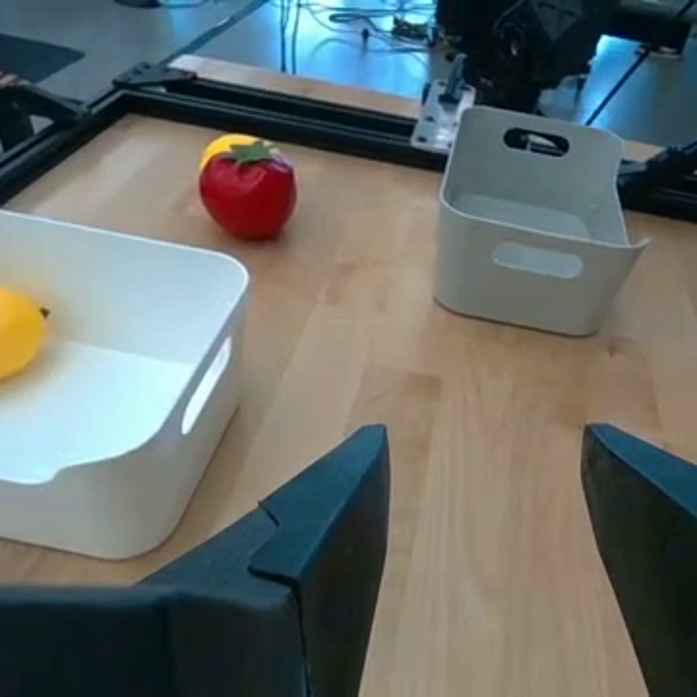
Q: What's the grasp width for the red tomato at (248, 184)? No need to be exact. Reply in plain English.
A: About 7cm.
